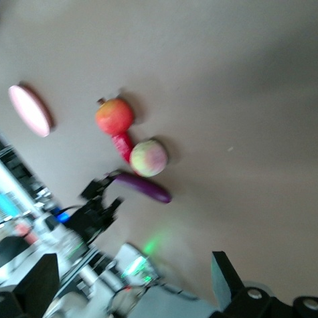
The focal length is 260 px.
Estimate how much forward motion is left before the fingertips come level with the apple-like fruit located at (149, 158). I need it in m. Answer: 0.383 m
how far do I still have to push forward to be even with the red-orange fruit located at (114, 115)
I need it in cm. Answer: 38.6 cm
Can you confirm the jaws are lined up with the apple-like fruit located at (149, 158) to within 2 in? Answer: yes
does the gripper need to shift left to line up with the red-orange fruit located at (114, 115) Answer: yes
